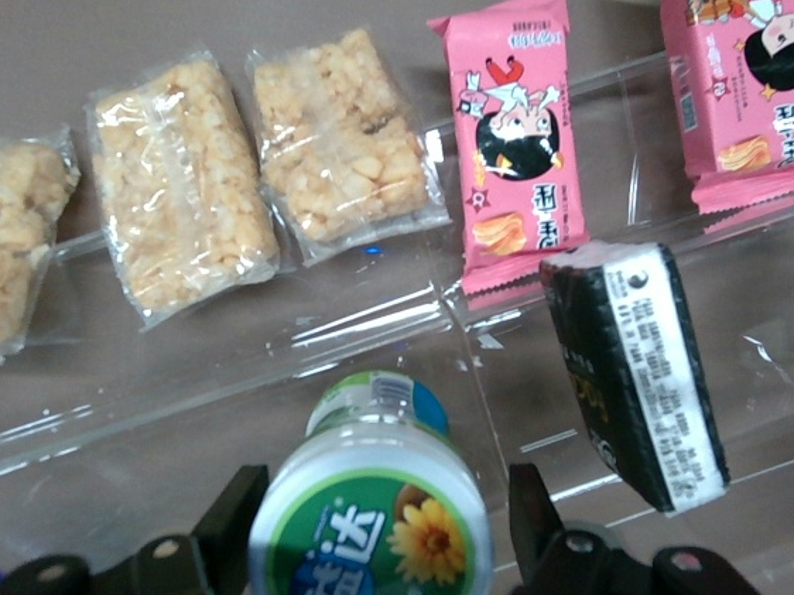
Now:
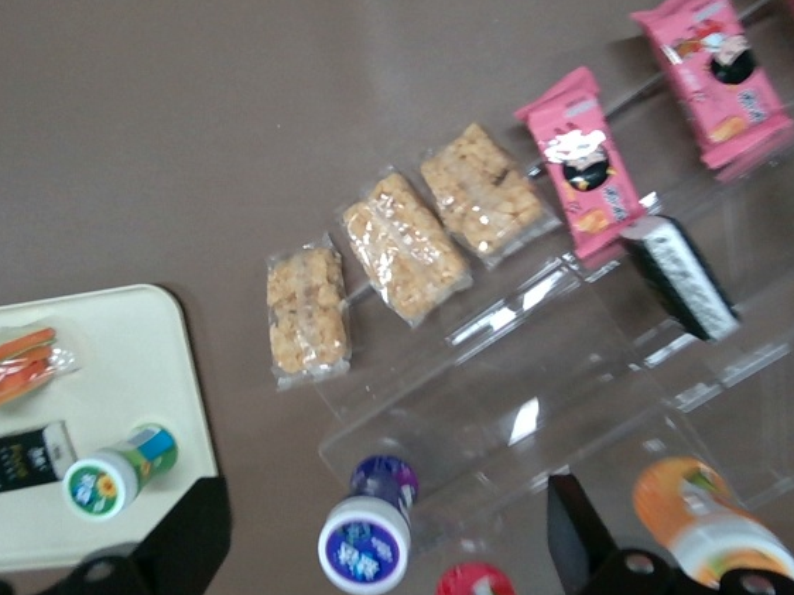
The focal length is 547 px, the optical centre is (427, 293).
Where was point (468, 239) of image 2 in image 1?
[289, 203]
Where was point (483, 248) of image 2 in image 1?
[309, 224]
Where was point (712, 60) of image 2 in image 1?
[753, 38]
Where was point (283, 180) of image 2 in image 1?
[16, 14]
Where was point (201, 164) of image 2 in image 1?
out of view
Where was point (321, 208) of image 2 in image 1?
[71, 85]
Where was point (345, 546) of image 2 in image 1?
out of view
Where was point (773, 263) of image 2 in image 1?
[725, 386]
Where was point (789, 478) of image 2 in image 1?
out of view
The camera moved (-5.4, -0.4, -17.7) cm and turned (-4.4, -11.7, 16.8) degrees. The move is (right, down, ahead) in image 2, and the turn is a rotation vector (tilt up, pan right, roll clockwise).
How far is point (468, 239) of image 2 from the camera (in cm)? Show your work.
Match in image 1: (289, 203)
Lens distortion: small
Without the rotation = (289, 203) rotated by (4.4, 11.7, -16.8) degrees = (375, 191)
Parallax in x = 375 − 468 = -93 px
Pixels from centre = 375 − 427 = -52 px
Depth = (focal length × move right − pixels from centre × move ahead) / parallax = (547 × (-5.4) − (-52) × (-17.7)) / (-93) = (-2953.8 − 920.4) / (-93) = -3874.2 / (-93) = 41.7 cm
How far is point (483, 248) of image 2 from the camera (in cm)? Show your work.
Match in image 1: (309, 224)
Lens distortion: small
Without the rotation = (309, 224) rotated by (4.4, 11.7, -16.8) degrees = (400, 204)
Parallax in x = 400 − 483 = -83 px
Pixels from centre = 400 − 427 = -27 px
Depth = (focal length × move right − pixels from centre × move ahead) / parallax = (547 × (-5.4) − (-27) × (-17.7)) / (-83) = (-2953.8 − 477.9) / (-83) = -3431.7 / (-83) = 41.3 cm
